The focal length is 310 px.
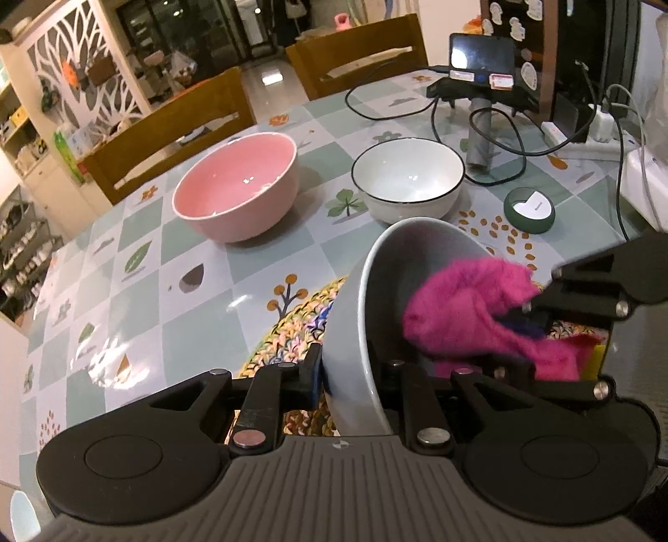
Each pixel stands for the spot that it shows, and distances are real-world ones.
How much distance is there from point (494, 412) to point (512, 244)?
0.860ft

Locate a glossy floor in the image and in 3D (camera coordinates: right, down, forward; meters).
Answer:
(267, 79), at (-0.967, -2.439, 3.327)

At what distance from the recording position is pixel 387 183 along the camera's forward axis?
327mm

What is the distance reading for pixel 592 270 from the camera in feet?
0.415

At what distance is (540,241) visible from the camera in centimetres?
27.6

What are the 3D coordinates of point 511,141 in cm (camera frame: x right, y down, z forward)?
(24.7, -19.2, 38.4)

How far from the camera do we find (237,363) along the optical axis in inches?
10.50

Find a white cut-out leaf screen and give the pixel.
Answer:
[79, 62]

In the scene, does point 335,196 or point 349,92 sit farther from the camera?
point 349,92

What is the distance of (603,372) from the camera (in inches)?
3.65

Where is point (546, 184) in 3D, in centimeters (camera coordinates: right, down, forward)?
(25.4, -10.9, 32.1)

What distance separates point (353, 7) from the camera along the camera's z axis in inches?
97.03

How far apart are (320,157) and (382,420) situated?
1.367ft

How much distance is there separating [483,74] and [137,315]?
52.4cm

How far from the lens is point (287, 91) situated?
111.52 inches

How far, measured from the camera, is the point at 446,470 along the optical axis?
0.160ft

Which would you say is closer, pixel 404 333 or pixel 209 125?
pixel 404 333

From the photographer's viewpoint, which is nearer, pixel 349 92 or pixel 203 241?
pixel 203 241

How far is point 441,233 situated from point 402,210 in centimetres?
10.5

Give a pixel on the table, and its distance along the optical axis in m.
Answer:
[138,267], 0.389 m
